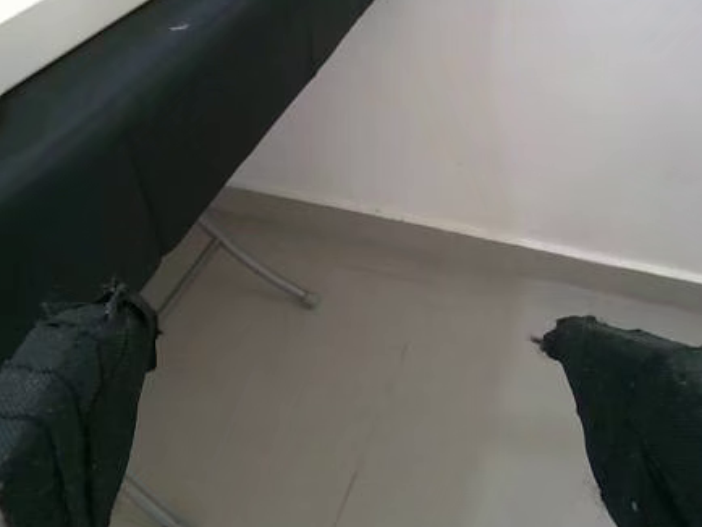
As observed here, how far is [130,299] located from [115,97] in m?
0.27

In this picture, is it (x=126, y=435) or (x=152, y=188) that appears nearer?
(x=126, y=435)

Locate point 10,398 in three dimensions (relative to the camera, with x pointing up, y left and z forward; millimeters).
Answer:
(-14, 36, 67)

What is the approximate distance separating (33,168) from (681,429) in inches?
11.07

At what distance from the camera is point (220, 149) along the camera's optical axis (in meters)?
0.42

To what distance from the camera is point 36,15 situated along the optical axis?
0.35 metres

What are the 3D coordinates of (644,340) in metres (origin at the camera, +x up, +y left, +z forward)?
(-0.010, -0.038, 0.087)

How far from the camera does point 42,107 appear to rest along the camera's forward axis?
12.70 inches

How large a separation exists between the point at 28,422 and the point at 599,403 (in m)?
0.07

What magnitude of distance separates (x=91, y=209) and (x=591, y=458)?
0.28m

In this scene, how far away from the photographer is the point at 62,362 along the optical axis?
0.07 metres

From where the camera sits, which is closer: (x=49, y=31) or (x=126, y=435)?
(x=126, y=435)

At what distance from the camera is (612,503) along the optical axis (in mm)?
89

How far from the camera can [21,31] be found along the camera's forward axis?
1.117 feet

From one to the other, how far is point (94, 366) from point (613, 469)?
0.07 metres

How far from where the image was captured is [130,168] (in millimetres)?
336

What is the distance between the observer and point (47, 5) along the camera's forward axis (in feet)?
1.17

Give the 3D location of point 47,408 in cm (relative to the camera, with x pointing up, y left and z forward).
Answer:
(-1.5, 3.1, 6.7)

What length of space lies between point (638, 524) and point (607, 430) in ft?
0.04

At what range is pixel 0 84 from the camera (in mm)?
329
